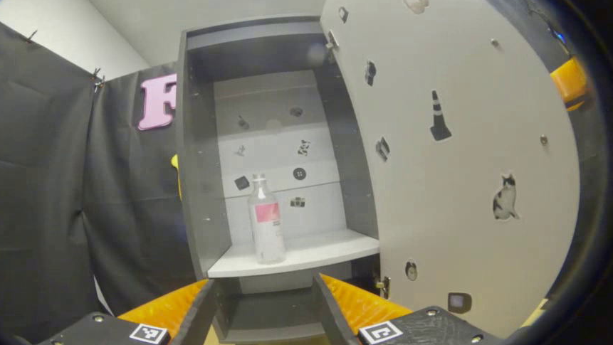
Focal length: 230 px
nearest pick (the spot at (456, 145), the cabinet shelf at pixel (302, 255)):
the spot at (456, 145)
camera-to-spot at (332, 158) distance:
29.9 inches
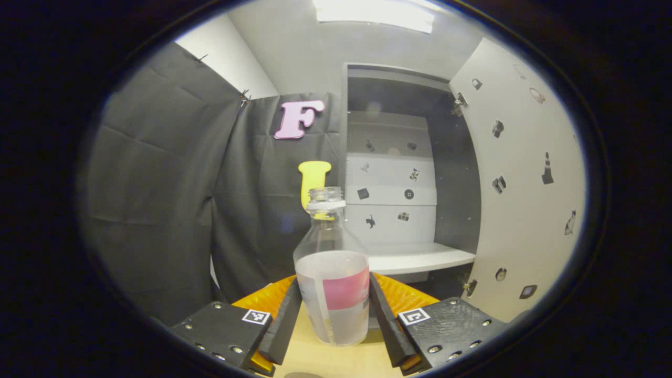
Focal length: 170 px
nearest pick (the spot at (291, 250), the spot at (281, 287)):
the spot at (281, 287)
camera-to-spot at (461, 256) distance:
13.1 inches
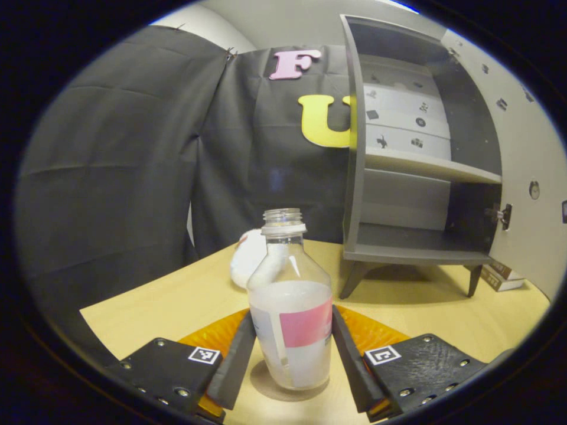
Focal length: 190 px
nearest pick (the grey cabinet at pixel (390, 241), the spot at (326, 85)):
the grey cabinet at pixel (390, 241)
camera-to-wooden table at pixel (165, 307) distance:
11.9 inches
